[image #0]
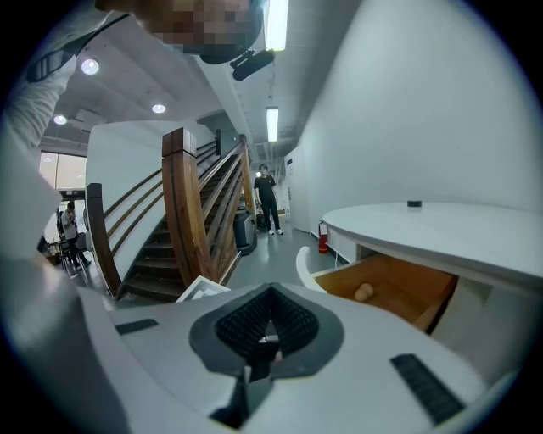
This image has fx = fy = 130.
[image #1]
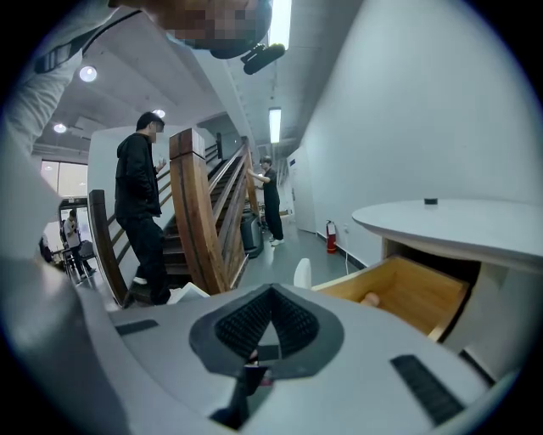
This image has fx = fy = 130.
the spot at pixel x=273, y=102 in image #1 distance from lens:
5.7 ft
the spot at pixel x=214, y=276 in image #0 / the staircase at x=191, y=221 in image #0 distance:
1.3 ft
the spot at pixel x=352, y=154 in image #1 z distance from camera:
3.4 ft
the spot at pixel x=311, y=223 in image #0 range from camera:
8.1 ft
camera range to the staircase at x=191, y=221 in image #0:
2.0 ft
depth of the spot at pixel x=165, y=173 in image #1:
6.0 ft
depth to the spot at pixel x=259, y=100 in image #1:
5.4 ft
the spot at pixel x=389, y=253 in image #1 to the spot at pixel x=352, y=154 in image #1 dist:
3.7 ft
